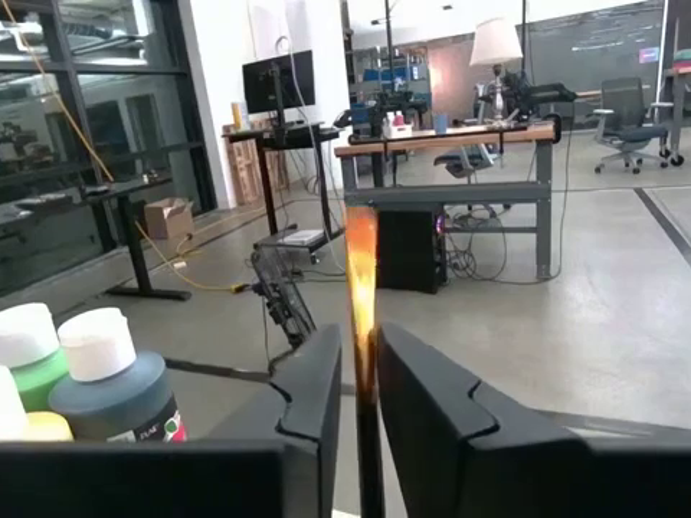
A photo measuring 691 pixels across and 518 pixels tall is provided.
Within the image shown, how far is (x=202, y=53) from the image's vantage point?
14.942 feet

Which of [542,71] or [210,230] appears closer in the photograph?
[210,230]

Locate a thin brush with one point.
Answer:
(357, 331)

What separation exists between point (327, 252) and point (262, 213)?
169.0 centimetres

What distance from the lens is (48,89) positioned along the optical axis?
142.21 inches

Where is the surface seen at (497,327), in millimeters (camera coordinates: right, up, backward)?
(710, -322, -2231)

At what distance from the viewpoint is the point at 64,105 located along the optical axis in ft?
11.971

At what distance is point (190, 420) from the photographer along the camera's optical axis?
1.781 m

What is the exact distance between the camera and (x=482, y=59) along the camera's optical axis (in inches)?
96.85

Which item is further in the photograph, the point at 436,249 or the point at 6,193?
the point at 6,193

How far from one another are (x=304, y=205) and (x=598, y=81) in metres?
3.262

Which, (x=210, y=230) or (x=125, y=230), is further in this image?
(x=210, y=230)

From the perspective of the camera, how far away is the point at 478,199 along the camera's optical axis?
2578mm

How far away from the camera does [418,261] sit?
265.5cm

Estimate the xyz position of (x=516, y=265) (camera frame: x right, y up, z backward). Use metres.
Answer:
(1.025, -0.039, -2.871)

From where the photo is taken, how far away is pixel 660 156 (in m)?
4.945

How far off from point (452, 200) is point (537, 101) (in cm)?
76.2

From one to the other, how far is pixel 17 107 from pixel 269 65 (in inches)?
81.31
